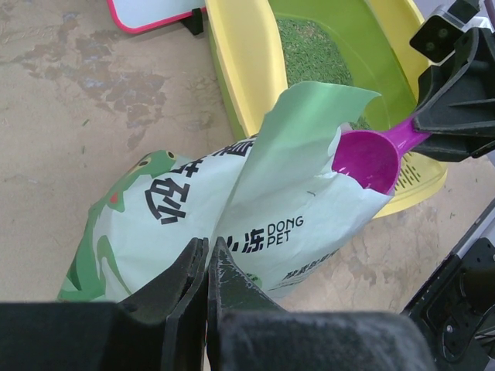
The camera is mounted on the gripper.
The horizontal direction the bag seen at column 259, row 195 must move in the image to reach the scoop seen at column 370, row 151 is right.
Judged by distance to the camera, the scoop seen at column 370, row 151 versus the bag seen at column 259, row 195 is farther.
